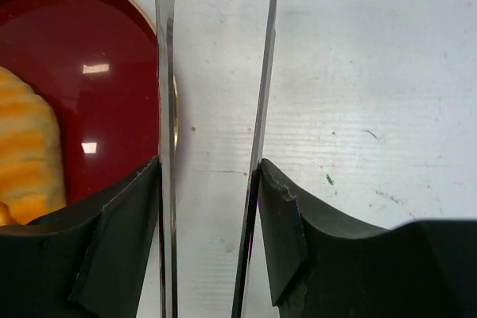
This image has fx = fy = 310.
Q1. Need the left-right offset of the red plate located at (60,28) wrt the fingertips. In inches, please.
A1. 5.8 to the left

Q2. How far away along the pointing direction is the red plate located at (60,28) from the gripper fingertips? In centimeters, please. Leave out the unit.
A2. 17.8

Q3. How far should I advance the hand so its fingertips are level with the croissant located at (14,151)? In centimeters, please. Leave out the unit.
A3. 5.0

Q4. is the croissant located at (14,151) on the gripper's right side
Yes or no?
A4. no

